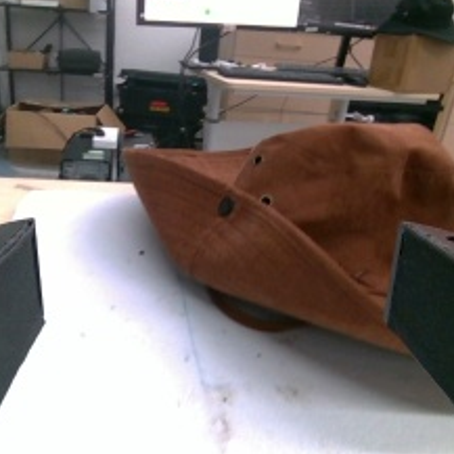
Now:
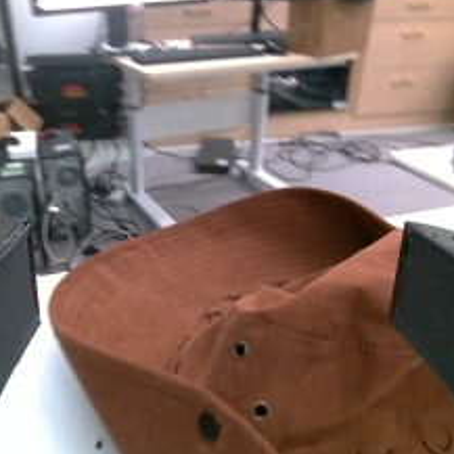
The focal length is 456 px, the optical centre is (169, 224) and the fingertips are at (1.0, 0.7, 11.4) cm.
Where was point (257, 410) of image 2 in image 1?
[263, 200]
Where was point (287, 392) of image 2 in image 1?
[288, 192]
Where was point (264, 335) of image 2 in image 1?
[277, 149]
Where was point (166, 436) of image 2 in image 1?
[194, 217]
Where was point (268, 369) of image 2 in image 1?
[276, 173]
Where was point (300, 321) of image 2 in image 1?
[305, 141]
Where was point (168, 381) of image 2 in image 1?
[202, 176]
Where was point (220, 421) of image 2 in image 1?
[235, 200]
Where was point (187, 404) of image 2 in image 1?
[213, 194]
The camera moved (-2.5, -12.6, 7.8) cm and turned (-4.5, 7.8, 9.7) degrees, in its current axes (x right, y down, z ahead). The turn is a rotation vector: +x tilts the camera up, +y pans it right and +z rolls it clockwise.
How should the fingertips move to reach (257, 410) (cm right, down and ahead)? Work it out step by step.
In image 1: (263, 200)
Lens distortion: small
With the camera's turn undone = (263, 200) rotated by (4.5, -7.8, -9.7) degrees = (192, 155)
Disparity in y = 155 - 410 = -255 px
Pixels from centre = 155 - 224 = -69 px
Depth = (focal length * move down - pixels from centre * move ahead) / disparity = (456 * (-12.6) - (-69) * 7.8) / (-255) = (-5745.6 - (-538.2)) / (-255) = -5207.4 / (-255) = 20.4 cm
Right of the camera = (x - centre x) * depth / focal length = (257 - 169) * 20.4 / 456 = 3.9 cm
Down from the camera = (y - centre y) * depth / focal length = (410 - 224) * 20.4 / 456 = 8.3 cm
From the fingertips = (right, down, depth) - fingertips = (3.9, 8.3, 20.4) - (1.0, 0.7, 11.4) = (2.9, 7.6, 9.0) cm
Between the fingers? no
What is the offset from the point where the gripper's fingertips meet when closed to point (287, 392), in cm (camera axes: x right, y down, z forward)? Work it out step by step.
In image 1: (288, 192)
Lens distortion: small
With the camera's turn undone = (288, 192) rotated by (4.5, -7.8, -9.7) degrees = (215, 143)
Disparity in y = 143 - 392 = -249 px
Pixels from centre = 143 - 224 = -81 px
Depth = (focal length * move down - pixels from centre * move ahead) / disparity = (456 * (-12.6) - (-81) * 7.8) / (-249) = (-5745.6 - (-631.8)) / (-249) = -5113.8 / (-249) = 20.5 cm
Right of the camera = (x - centre x) * depth / focal length = (287 - 169) * 20.5 / 456 = 5.3 cm
Down from the camera = (y - centre y) * depth / focal length = (392 - 224) * 20.5 / 456 = 7.6 cm
From the fingertips = (right, down, depth) - fingertips = (5.3, 7.6, 20.5) - (1.0, 0.7, 11.4) = (4.3, 6.9, 9.1) cm
Between the fingers? no
